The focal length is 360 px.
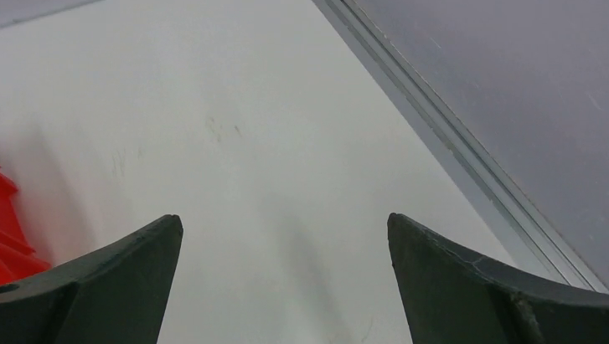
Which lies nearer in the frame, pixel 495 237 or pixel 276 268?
pixel 276 268

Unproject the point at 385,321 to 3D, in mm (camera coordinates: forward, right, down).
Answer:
(262, 59, 109)

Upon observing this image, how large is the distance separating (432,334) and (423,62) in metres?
0.364

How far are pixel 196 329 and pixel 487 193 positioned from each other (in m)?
0.276

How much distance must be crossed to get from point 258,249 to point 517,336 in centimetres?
23.2

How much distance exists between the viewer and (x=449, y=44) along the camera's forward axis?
378 mm

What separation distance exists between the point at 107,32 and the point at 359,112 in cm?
30.0

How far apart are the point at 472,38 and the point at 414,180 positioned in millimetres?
149

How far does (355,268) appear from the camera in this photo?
11.05 inches

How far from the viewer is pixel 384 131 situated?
34.6cm

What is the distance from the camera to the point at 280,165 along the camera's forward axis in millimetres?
324

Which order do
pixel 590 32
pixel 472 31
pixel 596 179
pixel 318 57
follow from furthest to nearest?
1. pixel 318 57
2. pixel 472 31
3. pixel 596 179
4. pixel 590 32

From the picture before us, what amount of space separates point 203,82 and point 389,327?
284 millimetres

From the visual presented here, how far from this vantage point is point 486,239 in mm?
297

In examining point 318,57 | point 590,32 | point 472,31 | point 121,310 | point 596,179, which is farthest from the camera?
point 318,57

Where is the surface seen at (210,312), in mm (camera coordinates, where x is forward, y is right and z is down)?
(260, -69, 103)

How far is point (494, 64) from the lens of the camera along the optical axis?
339 mm

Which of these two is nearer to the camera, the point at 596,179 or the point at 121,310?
the point at 121,310

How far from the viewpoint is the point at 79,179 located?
309 millimetres

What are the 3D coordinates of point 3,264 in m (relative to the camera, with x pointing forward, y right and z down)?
(0.207, -0.182, 0.056)

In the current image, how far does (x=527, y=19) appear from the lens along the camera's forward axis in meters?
0.296

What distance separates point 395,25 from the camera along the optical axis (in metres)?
0.435

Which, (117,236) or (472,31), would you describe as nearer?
(117,236)
